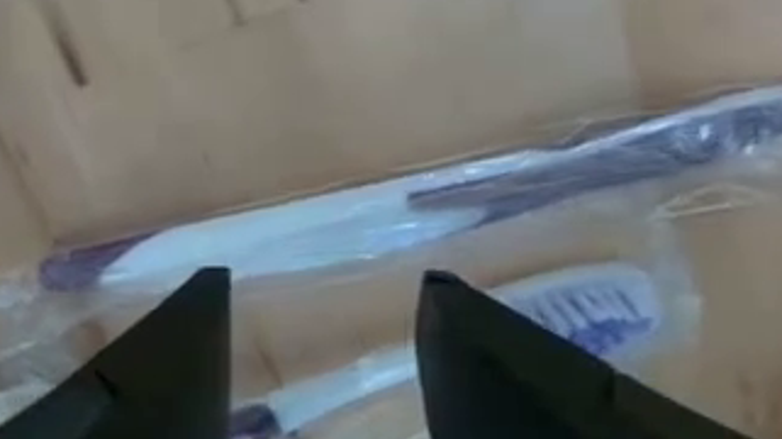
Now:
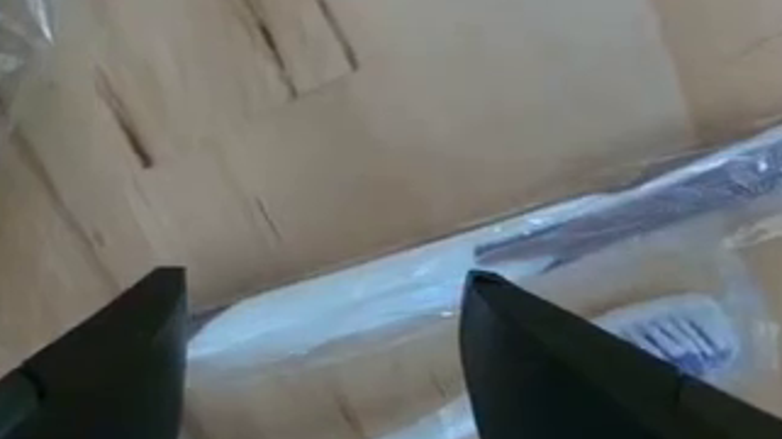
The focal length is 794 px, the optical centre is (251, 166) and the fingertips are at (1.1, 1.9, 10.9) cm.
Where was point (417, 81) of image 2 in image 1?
[365, 19]
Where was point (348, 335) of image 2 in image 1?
[272, 274]
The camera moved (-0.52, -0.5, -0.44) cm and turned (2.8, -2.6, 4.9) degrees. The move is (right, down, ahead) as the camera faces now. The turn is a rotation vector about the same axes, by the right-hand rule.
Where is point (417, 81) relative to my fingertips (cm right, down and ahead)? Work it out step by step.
Match in image 1: (365, 19)
Lens distortion: small
Without the rotation = (365, 19) rotated by (-2.8, 2.6, -4.9) degrees = (390, 47)
Shift in y = 47 - 81 = -34 px
Pixels from centre = 47 - 166 = -119 px
Depth = (focal length * move down - pixels from centre * move ahead) / shift = (794 * (-0.5) - (-119) * (-0.44)) / (-34) = (-397 - 52.36) / (-34) = -449.36 / (-34) = 13.2 cm
Right of the camera = (x - centre x) * depth / focal length = (417 - 251) * 13.2 / 794 = 2.8 cm
Down from the camera = (y - centre y) * depth / focal length = (81 - 166) * 13.2 / 794 = -1.4 cm
Offset = (right, down, depth) - fingertips = (2.8, -1.4, 13.2) - (1.1, 1.9, 10.9) = (1.7, -3.3, 2.3) cm
Between the fingers? no
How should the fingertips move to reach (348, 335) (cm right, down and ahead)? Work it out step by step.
Match in image 1: (272, 274)
Lens distortion: small
Without the rotation = (272, 274) rotated by (-2.8, 2.6, -4.9) degrees = (319, 310)
Shift in x = 319 - 348 = -29 px
Pixels from centre = 319 - 251 = 68 px
Depth = (focal length * move right - pixels from centre * move ahead) / shift = (794 * (-0.52) - 68 * (-0.44)) / (-29) = (-412.88 - (-29.92)) / (-29) = -382.96 / (-29) = 13.2 cm
Right of the camera = (x - centre x) * depth / focal length = (348 - 251) * 13.2 / 794 = 1.6 cm
Down from the camera = (y - centre y) * depth / focal length = (335 - 166) * 13.2 / 794 = 2.8 cm
Offset = (right, down, depth) - fingertips = (1.6, 2.8, 13.2) - (1.1, 1.9, 10.9) = (0.5, 0.9, 2.3) cm
Between the fingers? no
